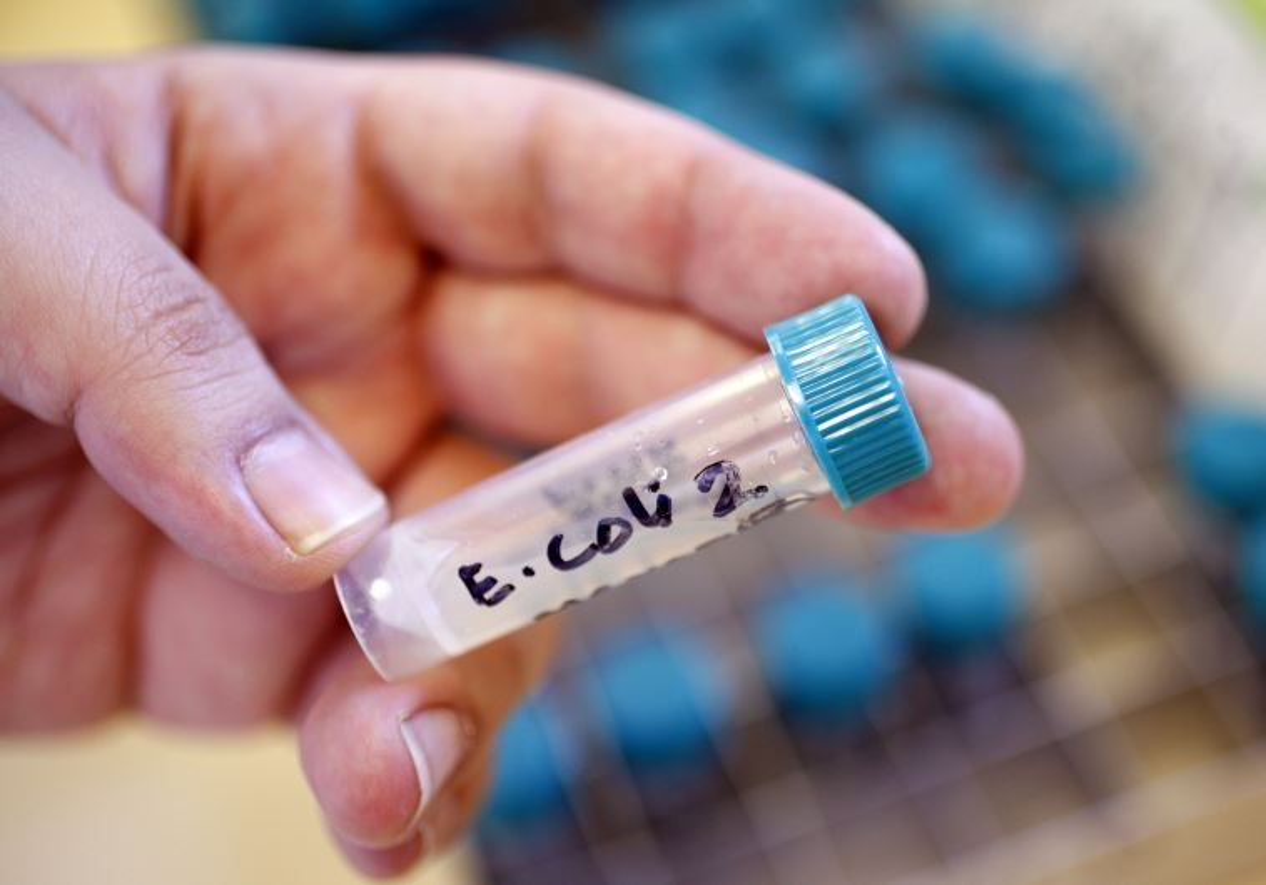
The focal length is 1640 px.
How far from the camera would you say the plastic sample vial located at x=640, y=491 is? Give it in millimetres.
154

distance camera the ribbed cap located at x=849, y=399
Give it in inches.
5.8

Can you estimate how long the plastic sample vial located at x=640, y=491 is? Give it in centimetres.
5.6

